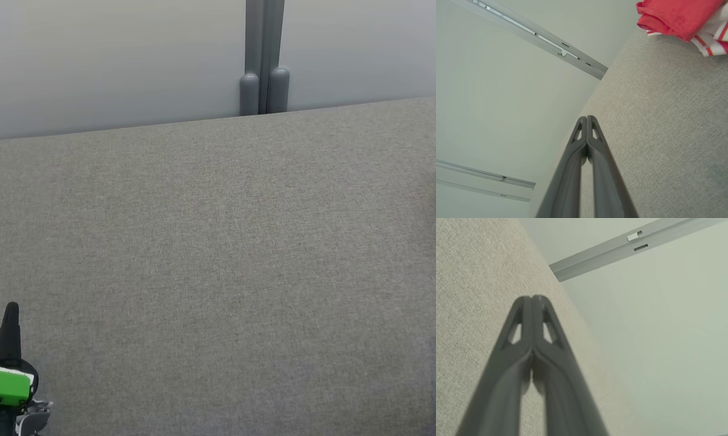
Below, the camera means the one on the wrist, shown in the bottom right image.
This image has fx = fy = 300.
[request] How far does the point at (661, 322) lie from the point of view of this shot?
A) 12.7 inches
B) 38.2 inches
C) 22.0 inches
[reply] B)
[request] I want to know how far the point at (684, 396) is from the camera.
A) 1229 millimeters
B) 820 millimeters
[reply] A)
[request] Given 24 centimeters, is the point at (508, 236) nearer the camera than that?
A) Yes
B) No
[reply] B)
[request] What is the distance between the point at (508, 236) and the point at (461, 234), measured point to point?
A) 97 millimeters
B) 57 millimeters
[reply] A)
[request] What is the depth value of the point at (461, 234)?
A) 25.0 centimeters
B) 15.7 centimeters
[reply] A)
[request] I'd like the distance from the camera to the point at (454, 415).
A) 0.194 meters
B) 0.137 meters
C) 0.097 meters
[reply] A)
